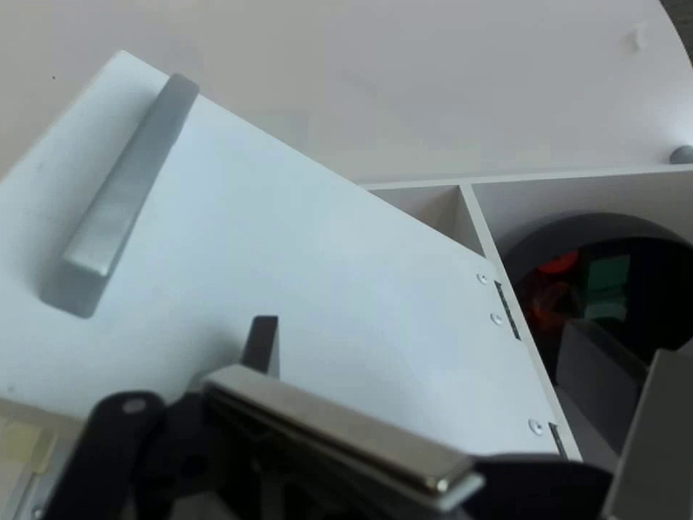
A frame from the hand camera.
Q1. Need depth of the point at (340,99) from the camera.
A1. 17.6 in

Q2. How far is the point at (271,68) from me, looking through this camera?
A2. 17.0 in

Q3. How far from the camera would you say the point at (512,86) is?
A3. 17.5 in

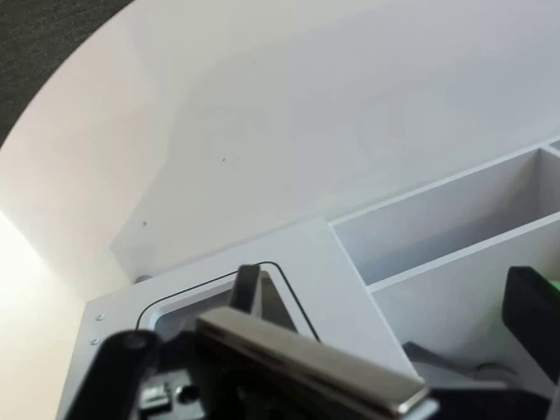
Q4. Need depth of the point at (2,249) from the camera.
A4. 20.2 in

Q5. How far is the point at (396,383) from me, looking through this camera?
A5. 3.2 in

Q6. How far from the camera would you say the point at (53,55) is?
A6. 45.0 in

